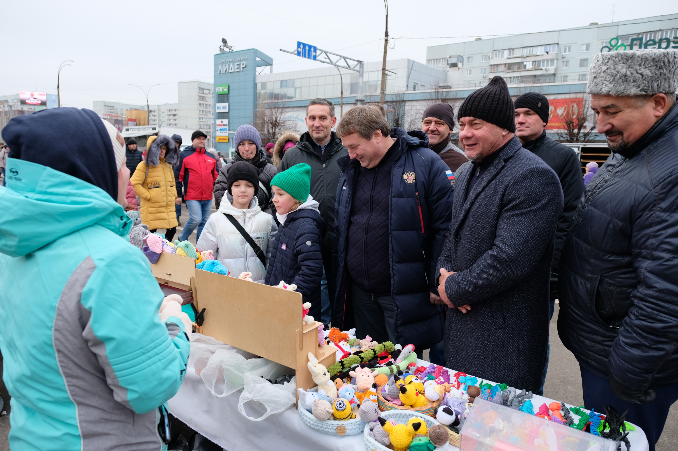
In this image, the depth of the crochet basket located at (x=332, y=424) is roughly 1.55 meters.
The z-distance from the camera to the wooden display stand is 1.76 meters.
The estimated depth of the black gloves from the camera is 1.52 meters.
In the real scene, the surface at (x=415, y=181) and the black knit cap with logo located at (x=491, y=105) are separated by 0.63 meters, point to point.
The distance from the crochet basket located at (x=332, y=424) to the black gloves located at (x=630, y=391) is 0.98 meters.
In this image, the depth of the black knit cap with logo located at (x=491, y=105) is roughly 1.87 meters.
